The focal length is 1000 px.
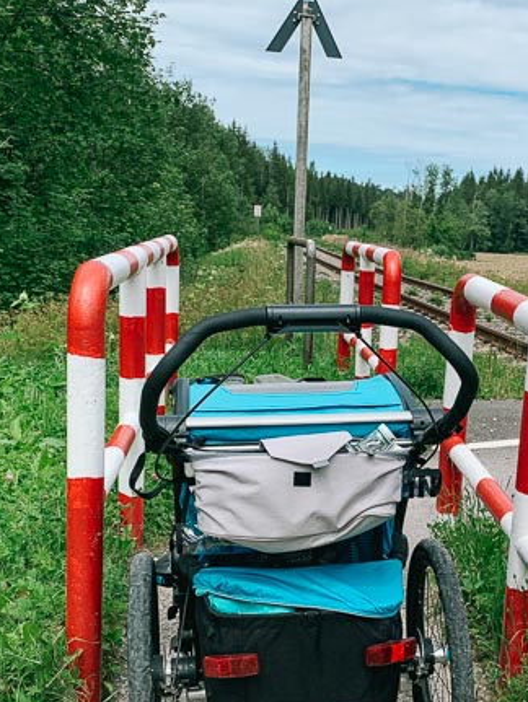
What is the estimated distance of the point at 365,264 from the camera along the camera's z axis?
750 cm

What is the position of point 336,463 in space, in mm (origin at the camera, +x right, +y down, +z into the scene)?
(178, 276, 2437)

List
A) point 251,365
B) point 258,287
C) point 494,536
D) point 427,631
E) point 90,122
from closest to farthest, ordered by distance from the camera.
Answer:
point 427,631, point 494,536, point 251,365, point 258,287, point 90,122

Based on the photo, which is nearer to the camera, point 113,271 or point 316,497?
point 316,497

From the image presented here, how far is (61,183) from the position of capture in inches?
812

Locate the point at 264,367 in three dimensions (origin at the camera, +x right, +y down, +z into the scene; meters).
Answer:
(0.01, 0.13, 7.85)

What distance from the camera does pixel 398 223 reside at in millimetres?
55981

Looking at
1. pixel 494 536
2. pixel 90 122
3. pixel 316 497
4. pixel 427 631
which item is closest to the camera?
pixel 316 497

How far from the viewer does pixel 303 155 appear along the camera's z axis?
31.4 ft

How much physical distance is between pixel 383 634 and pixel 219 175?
69673 mm

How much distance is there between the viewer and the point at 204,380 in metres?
2.96

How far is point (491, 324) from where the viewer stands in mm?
14078

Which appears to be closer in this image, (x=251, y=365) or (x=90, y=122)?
(x=251, y=365)

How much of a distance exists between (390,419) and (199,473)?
1.71 feet

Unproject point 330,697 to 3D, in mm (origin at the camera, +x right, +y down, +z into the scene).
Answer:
(164, 869, 2444)

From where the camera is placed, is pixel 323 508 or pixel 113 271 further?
pixel 113 271

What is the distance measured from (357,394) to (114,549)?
1603mm

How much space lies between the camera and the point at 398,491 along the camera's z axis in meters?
2.52

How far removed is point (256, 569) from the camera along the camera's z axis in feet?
8.39

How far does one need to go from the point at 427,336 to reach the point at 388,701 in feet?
3.07

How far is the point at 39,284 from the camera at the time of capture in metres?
18.2

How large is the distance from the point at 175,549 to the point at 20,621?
67 centimetres

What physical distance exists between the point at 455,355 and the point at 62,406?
3801 millimetres
